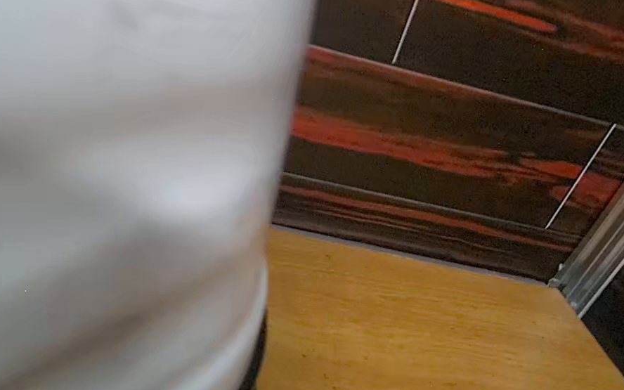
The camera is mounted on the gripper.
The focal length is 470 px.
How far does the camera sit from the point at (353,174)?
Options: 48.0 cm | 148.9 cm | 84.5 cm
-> 48.0 cm
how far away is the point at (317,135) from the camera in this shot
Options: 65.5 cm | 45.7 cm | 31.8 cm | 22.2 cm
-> 45.7 cm
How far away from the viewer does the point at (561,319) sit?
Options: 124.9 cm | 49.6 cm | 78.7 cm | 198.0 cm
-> 49.6 cm
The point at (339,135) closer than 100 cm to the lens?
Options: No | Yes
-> Yes
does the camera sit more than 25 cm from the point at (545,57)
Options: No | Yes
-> Yes
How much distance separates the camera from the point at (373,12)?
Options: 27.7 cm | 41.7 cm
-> 41.7 cm
